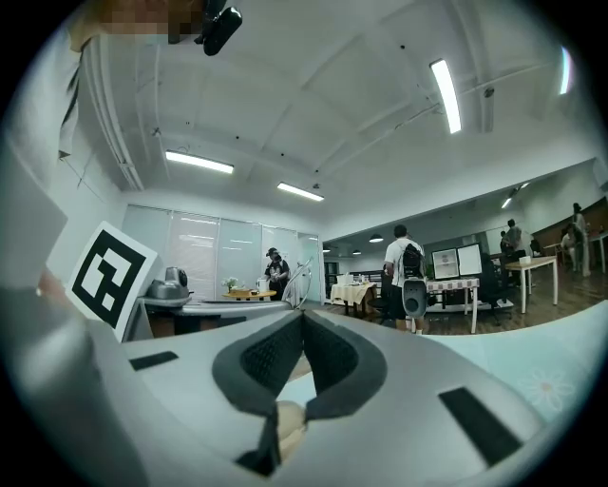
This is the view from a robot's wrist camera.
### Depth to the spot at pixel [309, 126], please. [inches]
~93.3 inches

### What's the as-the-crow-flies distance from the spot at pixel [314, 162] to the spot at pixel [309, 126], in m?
~1.061 metres

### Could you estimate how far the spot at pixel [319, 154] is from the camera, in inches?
~123.5 inches

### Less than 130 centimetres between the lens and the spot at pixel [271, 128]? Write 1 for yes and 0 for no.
0

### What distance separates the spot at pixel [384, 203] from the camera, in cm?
~332.4 centimetres

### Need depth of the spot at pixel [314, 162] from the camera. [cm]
~338.7 centimetres

